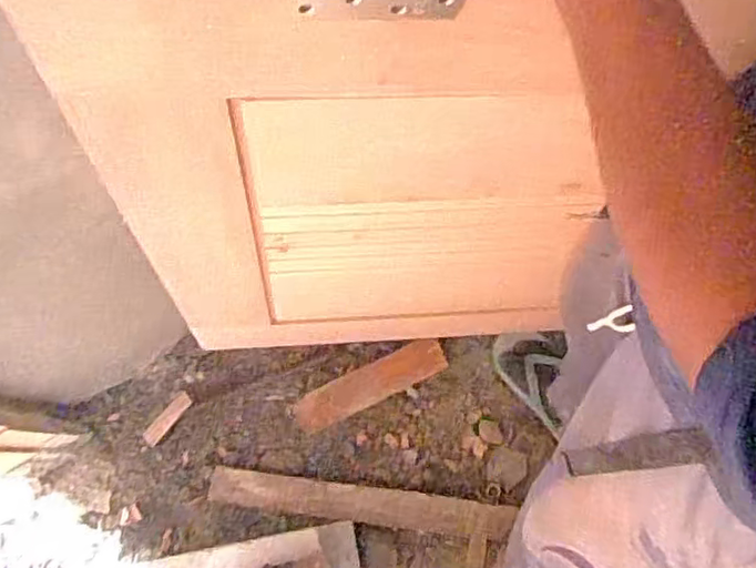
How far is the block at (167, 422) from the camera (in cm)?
116.9
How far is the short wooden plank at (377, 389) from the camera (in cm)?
117.7
